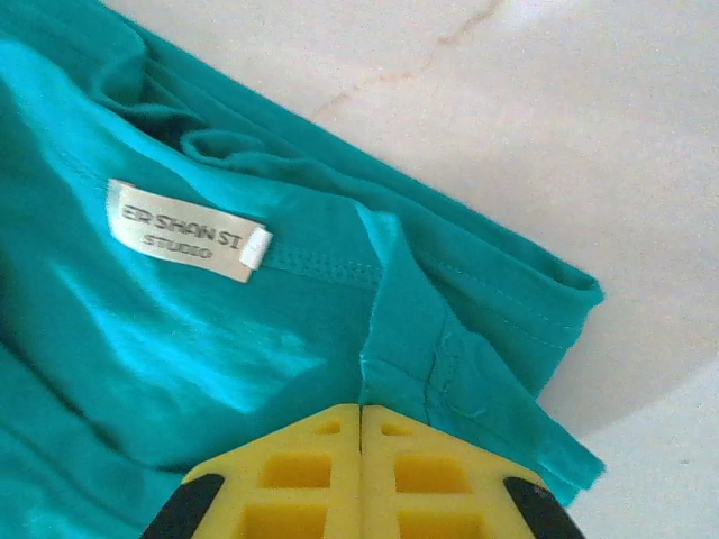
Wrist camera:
> If you measured the white sewn label with a tape, what would you get along its longest side? Measure in centimeters. Round it. Tell me briefly.
About 4 cm.
> Which object lies further away from the lens, the white sewn label or the t-shirt? Tell me briefly.
The t-shirt is farther.
